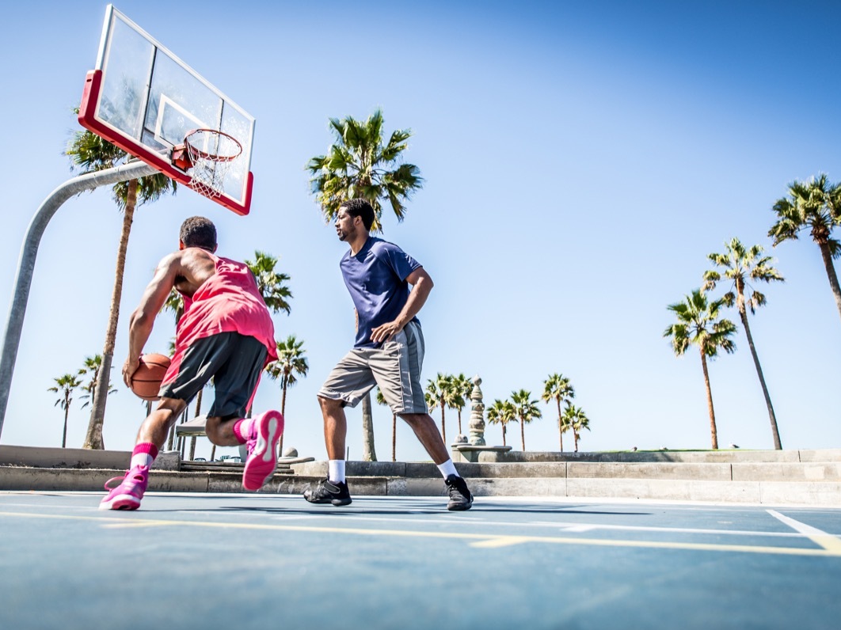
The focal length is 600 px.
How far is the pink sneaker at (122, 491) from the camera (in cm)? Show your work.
Edges: (105, 483), (148, 483)
Physical span parallel to the image plane ≈ 19.8 cm
Span in pixels = 148 − 105 = 43 px
Depth = focal length × physical span ÷ span in pixels = 600 × 19.8 ÷ 43 = 276.3 cm
